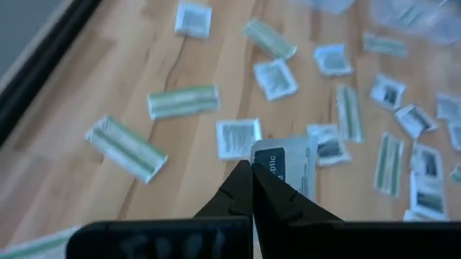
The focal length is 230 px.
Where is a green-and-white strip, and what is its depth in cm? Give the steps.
Location: (138, 157)
Endpoints: (94, 126), (158, 170)
Size in the image = √((158 - 94)² + (170 - 126)²) = 78 px
Physical size ≈ 8.9 cm
Distance = focal length × physical size / size in the image = 230 × 8.9 / 78 = 26.2 cm
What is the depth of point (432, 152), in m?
0.342
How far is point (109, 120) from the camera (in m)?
0.267
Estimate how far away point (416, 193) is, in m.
0.309
